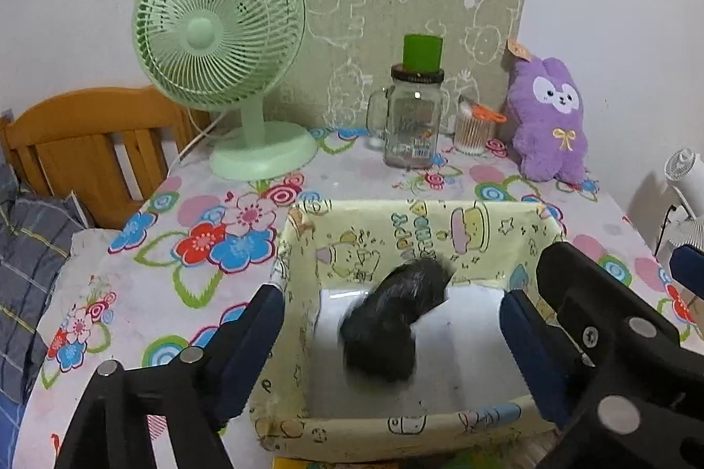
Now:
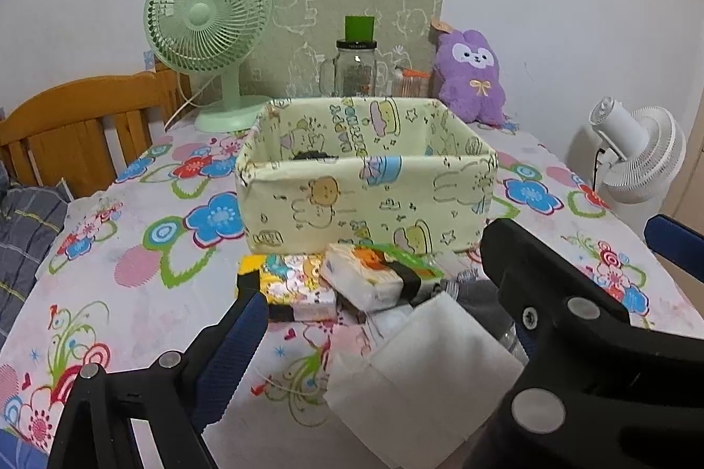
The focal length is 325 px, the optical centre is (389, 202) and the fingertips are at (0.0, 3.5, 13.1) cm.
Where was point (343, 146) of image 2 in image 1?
[407, 264]
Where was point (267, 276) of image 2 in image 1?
out of view
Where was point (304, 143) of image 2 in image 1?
[351, 260]
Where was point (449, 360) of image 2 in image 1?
out of view
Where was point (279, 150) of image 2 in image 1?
[314, 269]
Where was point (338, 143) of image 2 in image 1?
[400, 261]
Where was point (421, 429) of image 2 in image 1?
out of view
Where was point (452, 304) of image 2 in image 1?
out of view
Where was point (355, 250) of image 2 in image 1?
out of view
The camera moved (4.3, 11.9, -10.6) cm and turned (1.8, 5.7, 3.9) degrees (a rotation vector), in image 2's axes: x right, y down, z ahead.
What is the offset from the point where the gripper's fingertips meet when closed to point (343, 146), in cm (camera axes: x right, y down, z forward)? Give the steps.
Same point in image 1: (407, 264)
Lens distortion: small
Without the rotation = (407, 264) rotated by (-1.8, -5.7, -3.9) degrees = (379, 274)
Shift in y = 274 - 146 = 128 px
Pixels from centre = 274 - 202 = 72 px
Depth = (focal length * move down - pixels from centre * move ahead) / shift = (325 * 11.9 - 72 * (-10.6)) / 128 = (3867.5 - (-763.2)) / 128 = 4630.7 / 128 = 36.2 cm
Right of the camera ≈ -5.2 cm
Down from the camera ≈ -6.4 cm
Offset = (right, down, depth) - fingertips = (-5.2, -6.4, 36.2) - (0.0, 3.5, 13.1) = (-5.2, -9.9, 23.1) cm
Between the fingers? no
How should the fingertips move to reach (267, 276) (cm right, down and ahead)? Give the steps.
Same point in image 1: out of view, so can't triangulate
Estimated depth ≈ 21.7 cm
Right of the camera ≈ -8.8 cm
Down from the camera ≈ 5.3 cm
Offset = (right, down, depth) - fingertips = (-8.8, 5.3, 21.7) - (0.0, 3.5, 13.1) = (-8.8, 1.8, 8.6) cm
Between the fingers? no
